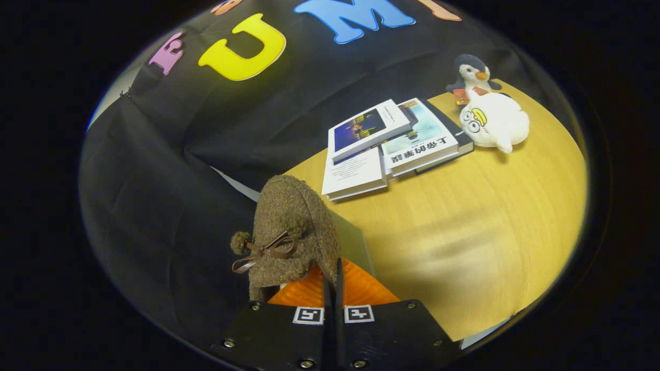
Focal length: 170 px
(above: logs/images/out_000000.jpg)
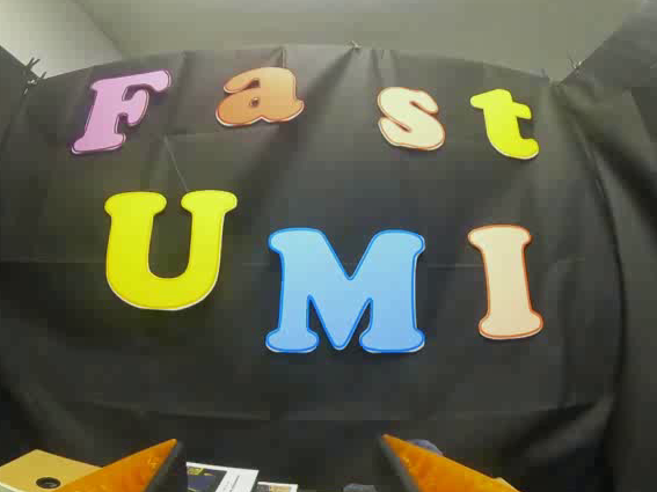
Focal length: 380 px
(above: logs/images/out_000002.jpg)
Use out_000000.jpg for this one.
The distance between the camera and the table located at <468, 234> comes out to 23.7 centimetres.
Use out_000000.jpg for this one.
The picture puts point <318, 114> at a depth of 62.7 centimetres.
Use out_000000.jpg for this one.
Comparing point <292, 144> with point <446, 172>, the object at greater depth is point <292, 144>.
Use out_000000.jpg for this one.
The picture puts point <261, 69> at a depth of 45.5 centimetres.
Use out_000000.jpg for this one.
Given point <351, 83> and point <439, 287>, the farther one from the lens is point <351, 83>.
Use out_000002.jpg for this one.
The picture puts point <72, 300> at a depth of 76.7 centimetres.
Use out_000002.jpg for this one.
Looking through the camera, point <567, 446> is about 64.9 centimetres away.
